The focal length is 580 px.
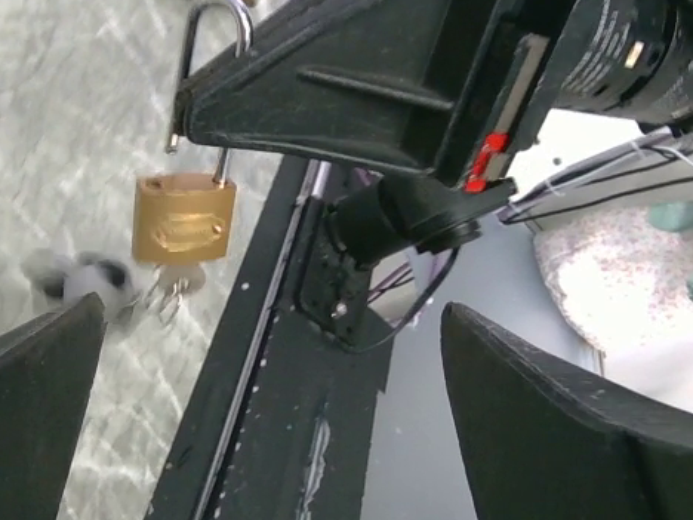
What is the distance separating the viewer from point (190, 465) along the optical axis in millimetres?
339

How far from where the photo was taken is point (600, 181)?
2.426ft

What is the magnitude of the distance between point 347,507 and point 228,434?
106 millimetres

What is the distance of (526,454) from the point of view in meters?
0.098

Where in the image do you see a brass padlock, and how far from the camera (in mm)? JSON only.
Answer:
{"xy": [184, 215], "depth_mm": 173}

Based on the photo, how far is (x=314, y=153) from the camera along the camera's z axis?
17.0 centimetres

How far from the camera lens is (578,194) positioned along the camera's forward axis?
0.759 metres

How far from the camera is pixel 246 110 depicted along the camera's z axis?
0.512 ft

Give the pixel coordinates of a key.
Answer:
(160, 294)

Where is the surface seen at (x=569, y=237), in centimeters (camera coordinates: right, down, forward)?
(29.9, -3.0, 81.0)

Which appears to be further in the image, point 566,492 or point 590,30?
point 590,30

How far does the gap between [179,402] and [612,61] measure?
28.6cm

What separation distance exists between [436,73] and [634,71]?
0.249 feet

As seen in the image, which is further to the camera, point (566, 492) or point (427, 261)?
point (427, 261)

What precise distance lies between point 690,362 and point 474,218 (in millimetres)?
1060

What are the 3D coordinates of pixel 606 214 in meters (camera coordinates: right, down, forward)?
(0.338, -0.060, 0.785)

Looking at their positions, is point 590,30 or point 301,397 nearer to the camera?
point 590,30

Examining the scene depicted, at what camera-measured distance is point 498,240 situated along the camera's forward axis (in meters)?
0.773

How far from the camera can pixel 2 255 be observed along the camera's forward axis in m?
0.297
